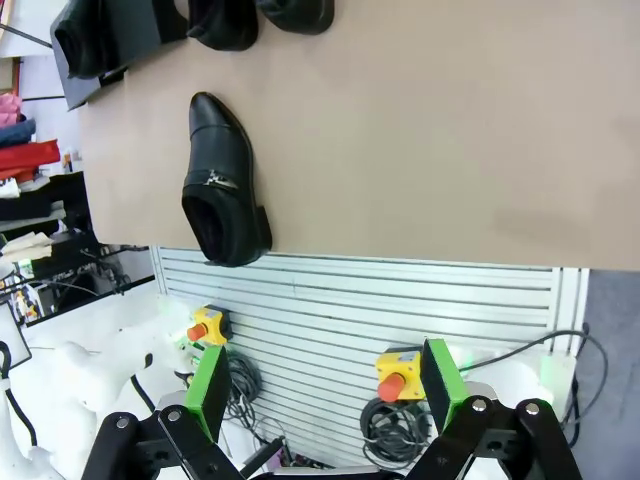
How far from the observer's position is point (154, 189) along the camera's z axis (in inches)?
26.73

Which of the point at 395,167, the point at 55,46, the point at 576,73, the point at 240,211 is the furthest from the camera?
the point at 55,46

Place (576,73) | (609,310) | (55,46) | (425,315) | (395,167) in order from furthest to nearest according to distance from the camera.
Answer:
(609,310) → (55,46) → (425,315) → (395,167) → (576,73)

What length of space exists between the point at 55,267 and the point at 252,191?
2.873 m

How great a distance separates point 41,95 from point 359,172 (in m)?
4.757

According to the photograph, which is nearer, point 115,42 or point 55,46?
point 115,42

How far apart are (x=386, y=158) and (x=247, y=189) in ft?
0.664

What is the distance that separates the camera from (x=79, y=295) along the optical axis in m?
2.937

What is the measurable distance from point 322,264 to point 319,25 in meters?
0.420

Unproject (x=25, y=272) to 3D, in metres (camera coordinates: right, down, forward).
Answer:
(-2.363, 0.223, 2.243)

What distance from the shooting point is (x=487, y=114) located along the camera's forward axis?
33.9cm

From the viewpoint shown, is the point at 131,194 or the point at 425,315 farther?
the point at 131,194

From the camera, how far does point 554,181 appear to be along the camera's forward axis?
31.8 cm

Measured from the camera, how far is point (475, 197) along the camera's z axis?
0.371m

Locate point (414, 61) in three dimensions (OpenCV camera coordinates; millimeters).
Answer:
(108, -206, 364)

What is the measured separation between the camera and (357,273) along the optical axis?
64.0cm

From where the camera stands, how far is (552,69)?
286mm

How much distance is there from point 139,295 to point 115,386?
52.1 cm

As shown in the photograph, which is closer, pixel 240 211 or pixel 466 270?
pixel 240 211

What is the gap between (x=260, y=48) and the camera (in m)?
0.465

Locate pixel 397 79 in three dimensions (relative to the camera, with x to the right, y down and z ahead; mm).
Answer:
(90, -189, 381)

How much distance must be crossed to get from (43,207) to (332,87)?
188.4 centimetres

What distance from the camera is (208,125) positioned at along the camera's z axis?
0.498 metres
